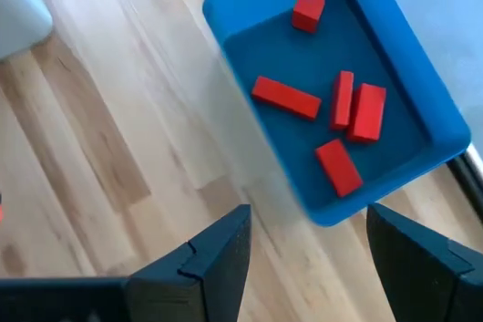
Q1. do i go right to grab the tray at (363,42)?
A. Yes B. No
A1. A

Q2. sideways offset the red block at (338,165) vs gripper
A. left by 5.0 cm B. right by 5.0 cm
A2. B

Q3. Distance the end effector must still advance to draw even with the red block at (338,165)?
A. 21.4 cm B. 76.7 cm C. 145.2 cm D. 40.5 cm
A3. A

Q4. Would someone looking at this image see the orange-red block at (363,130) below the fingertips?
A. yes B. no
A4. B

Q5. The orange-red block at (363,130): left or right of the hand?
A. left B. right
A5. B

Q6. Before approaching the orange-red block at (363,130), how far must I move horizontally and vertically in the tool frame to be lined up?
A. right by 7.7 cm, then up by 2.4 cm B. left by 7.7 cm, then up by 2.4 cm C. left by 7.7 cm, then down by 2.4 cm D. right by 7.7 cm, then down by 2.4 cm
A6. D

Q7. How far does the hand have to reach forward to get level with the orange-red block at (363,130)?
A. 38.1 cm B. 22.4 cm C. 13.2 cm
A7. B

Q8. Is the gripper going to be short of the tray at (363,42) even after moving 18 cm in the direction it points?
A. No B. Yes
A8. B

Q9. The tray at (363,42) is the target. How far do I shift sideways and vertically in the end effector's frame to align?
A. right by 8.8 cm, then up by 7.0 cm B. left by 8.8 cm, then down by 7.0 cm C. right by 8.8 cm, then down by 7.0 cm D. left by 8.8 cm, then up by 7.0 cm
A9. A

